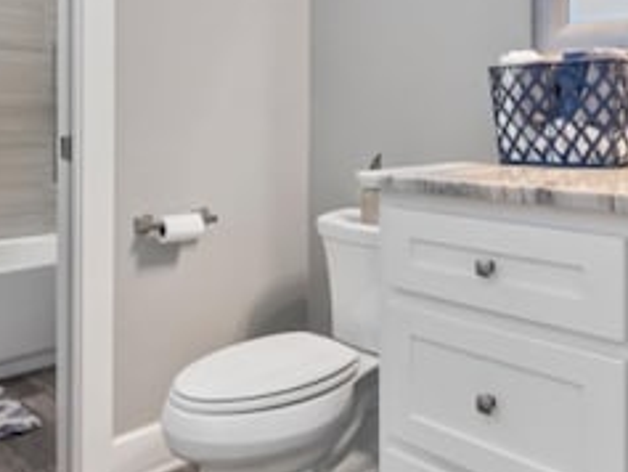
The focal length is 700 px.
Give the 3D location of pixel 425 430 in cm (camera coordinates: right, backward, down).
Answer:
(21, -128, 33)

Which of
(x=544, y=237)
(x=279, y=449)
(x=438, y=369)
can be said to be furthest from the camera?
(x=279, y=449)

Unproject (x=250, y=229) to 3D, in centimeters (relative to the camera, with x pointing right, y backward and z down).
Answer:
(-18, -224, -4)

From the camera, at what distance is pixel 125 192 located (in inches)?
77.6

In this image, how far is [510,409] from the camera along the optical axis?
1.14 meters

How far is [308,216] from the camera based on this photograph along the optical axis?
92.9 inches

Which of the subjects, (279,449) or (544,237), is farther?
(279,449)

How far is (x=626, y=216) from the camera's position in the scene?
37.2 inches

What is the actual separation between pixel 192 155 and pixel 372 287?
69 centimetres

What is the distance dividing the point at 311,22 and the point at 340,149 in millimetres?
433

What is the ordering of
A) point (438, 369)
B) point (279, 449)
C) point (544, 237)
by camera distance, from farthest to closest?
1. point (279, 449)
2. point (438, 369)
3. point (544, 237)

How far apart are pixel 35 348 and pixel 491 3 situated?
84.8 inches

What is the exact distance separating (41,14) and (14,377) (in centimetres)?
156

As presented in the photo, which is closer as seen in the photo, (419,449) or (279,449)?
(419,449)

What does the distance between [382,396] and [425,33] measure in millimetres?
1007

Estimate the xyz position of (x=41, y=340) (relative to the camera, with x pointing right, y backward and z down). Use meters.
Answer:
(-0.99, -2.94, 0.36)

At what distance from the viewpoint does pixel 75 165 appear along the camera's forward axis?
73.8 inches

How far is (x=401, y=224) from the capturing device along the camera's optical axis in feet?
4.17

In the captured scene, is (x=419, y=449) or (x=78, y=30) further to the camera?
(x=78, y=30)

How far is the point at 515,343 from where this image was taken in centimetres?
111

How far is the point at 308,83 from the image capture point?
228 centimetres

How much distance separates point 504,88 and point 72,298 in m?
1.20

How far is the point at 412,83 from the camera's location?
1.93m
